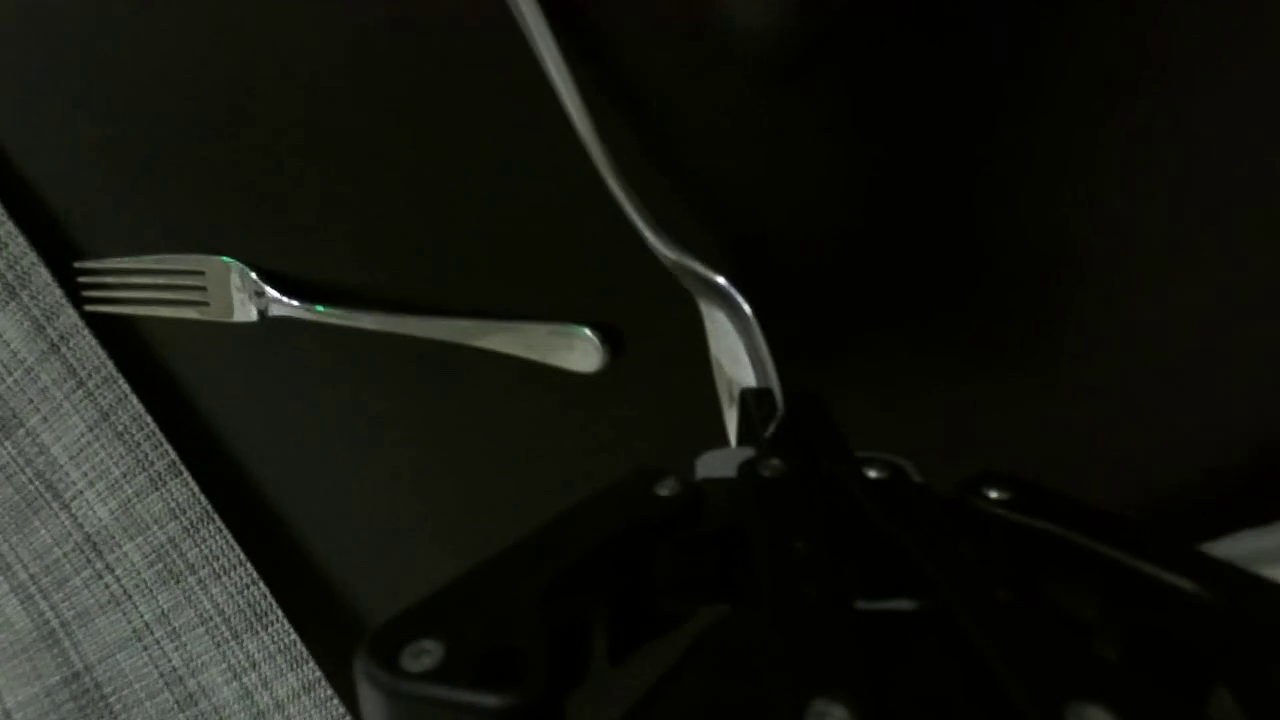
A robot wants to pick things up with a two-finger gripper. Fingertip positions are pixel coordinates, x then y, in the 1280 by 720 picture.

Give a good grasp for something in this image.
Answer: [[133, 222], [150, 336]]

